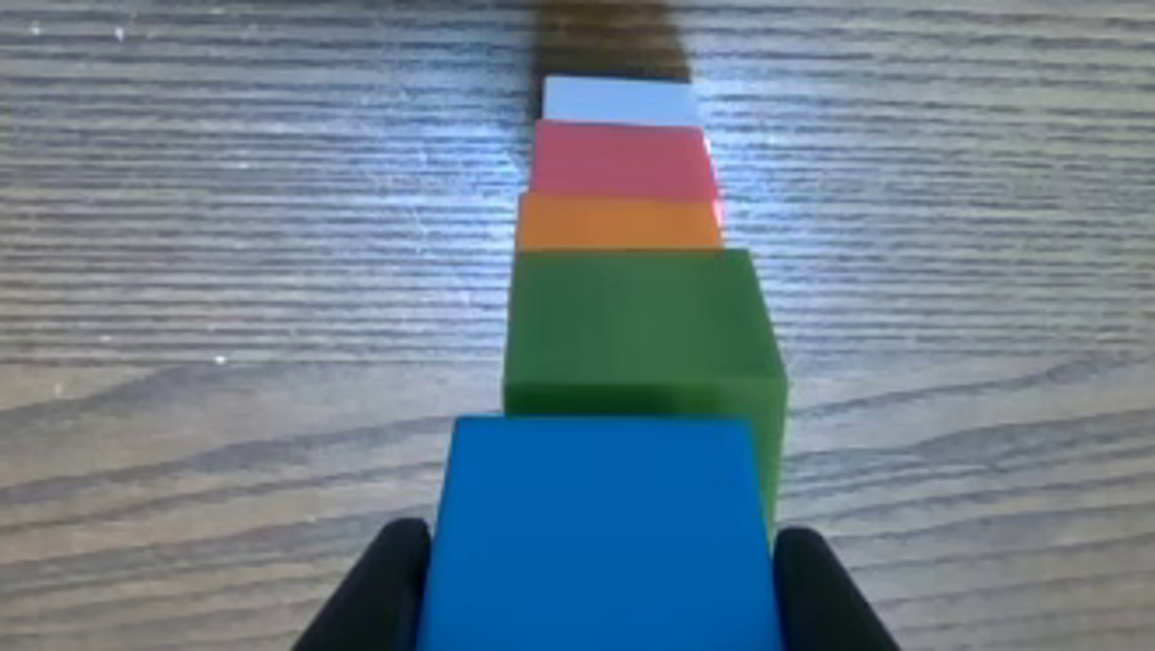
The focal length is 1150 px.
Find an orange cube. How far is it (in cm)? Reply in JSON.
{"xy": [565, 222], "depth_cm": 13.9}
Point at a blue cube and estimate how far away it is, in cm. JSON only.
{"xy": [603, 649], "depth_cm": 7.8}
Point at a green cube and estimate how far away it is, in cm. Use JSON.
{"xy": [642, 341], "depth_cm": 11.5}
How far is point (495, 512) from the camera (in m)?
0.088
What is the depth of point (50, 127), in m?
0.199
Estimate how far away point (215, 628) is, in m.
0.250
